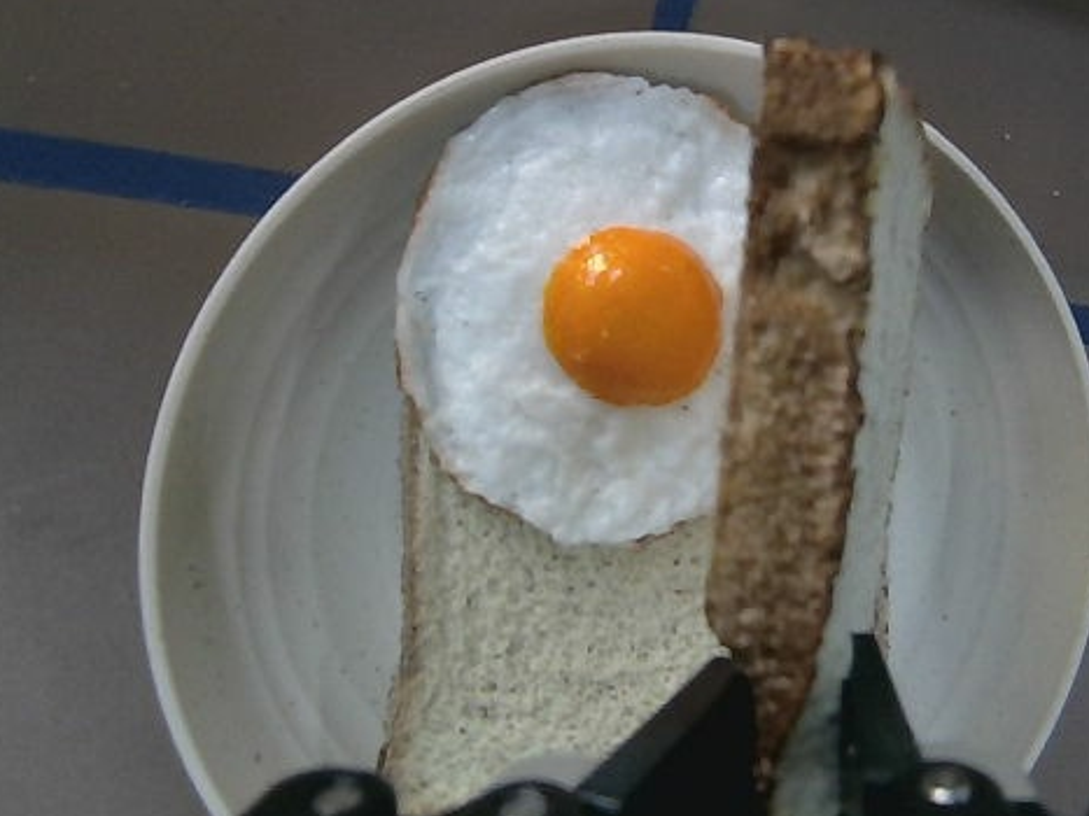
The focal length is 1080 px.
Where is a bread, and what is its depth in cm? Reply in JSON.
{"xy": [840, 176], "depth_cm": 12.8}
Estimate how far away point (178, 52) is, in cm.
21.3
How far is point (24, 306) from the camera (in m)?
0.207
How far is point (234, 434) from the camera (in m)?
0.200
